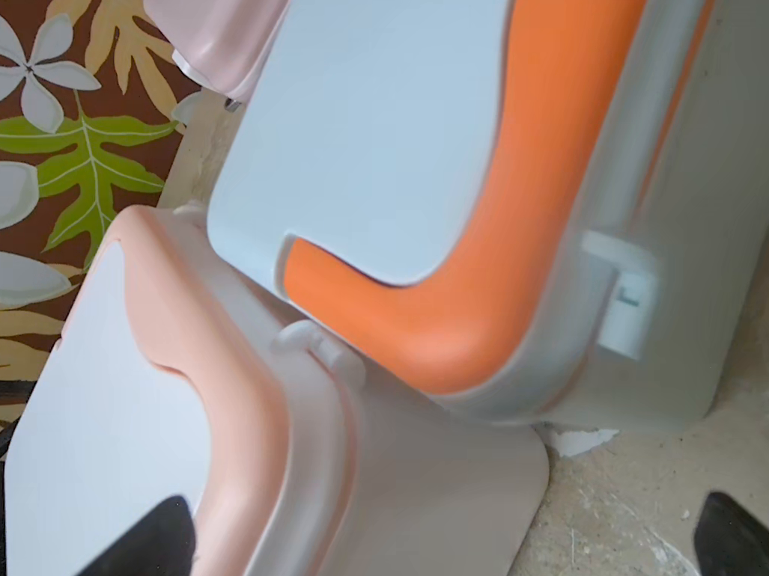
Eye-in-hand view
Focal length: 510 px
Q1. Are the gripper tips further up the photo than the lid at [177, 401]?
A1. no

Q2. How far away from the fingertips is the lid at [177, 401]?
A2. 11.4 cm

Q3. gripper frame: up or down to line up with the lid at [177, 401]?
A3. down

